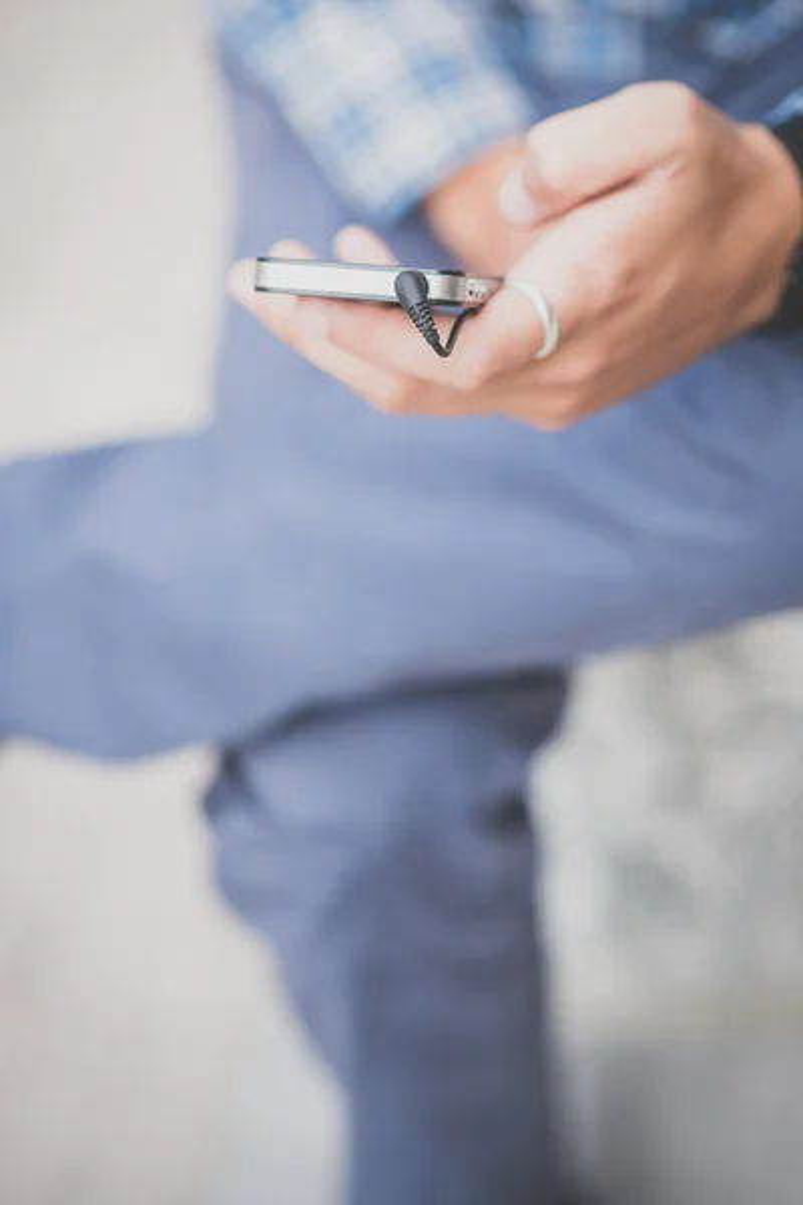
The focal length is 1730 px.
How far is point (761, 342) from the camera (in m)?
0.556
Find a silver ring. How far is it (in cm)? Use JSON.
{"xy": [543, 316], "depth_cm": 44.7}
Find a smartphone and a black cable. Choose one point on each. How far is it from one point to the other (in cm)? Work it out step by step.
Smartphone: pixel (368, 282), depth ≈ 39.7 cm
Black cable: pixel (422, 310), depth ≈ 39.4 cm
Gap across the image ≈ 1.4 cm
Depth gap = 39.7 - 39.4 = 0.3 cm
Straight-line distance = √(gap across the image² + depth gap²) = √(1.4² + 0.3²) = 1.4 cm
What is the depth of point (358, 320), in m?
0.436
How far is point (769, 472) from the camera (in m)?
0.537
